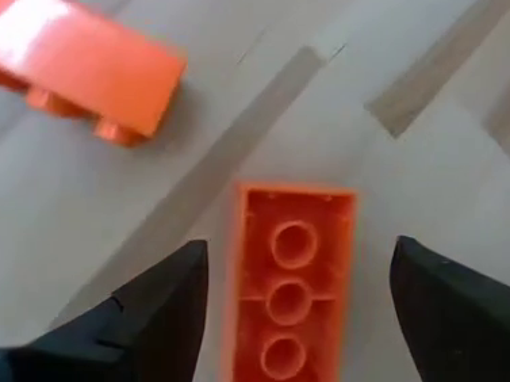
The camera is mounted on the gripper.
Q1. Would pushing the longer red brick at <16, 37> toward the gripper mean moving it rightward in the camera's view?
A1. Yes.

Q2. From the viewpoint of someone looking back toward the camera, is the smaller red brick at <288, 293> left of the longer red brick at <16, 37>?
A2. Yes.

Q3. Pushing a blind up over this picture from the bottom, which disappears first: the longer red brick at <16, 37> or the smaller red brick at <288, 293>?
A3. The smaller red brick.

